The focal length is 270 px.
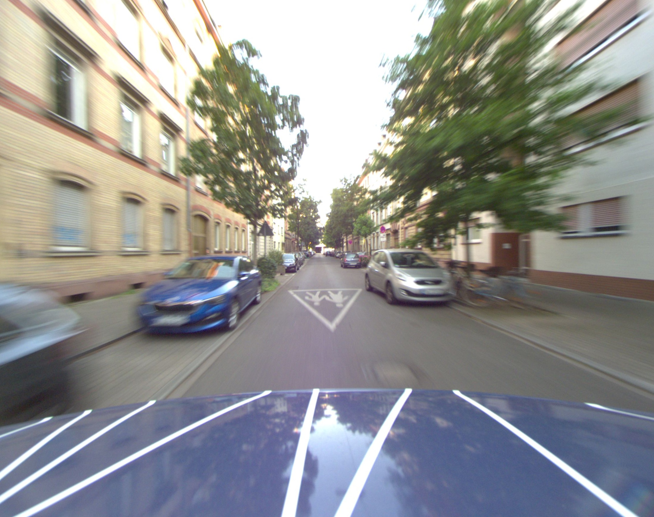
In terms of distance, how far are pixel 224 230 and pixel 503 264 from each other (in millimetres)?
16497

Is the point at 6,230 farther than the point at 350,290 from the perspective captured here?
No

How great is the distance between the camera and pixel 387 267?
8397 mm

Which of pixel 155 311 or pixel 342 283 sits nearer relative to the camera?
pixel 155 311

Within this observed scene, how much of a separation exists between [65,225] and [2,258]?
72.8 inches

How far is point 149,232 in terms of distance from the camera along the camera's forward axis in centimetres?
1025

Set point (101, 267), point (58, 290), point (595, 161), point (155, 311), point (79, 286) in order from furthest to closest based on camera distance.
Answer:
1. point (595, 161)
2. point (101, 267)
3. point (79, 286)
4. point (58, 290)
5. point (155, 311)

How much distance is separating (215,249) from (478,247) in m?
15.6

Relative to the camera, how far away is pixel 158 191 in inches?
426

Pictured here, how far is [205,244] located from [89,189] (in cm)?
845

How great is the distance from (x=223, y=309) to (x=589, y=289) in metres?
10.7

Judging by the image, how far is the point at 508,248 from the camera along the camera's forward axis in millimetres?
13406

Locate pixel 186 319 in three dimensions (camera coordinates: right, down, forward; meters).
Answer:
(-2.35, 1.00, 4.45)

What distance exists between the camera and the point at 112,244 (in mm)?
8411

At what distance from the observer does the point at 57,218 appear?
676 cm

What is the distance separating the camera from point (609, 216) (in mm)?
8202

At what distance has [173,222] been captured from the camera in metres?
12.2

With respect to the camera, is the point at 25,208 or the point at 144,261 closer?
the point at 25,208

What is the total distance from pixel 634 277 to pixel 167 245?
15517mm

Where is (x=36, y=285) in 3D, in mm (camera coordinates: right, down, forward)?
(-6782, 622, 6085)

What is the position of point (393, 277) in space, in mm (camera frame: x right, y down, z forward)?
(1842, 530, 7758)

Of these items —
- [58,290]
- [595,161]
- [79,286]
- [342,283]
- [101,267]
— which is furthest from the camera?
[342,283]

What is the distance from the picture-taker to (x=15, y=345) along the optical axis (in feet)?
5.61
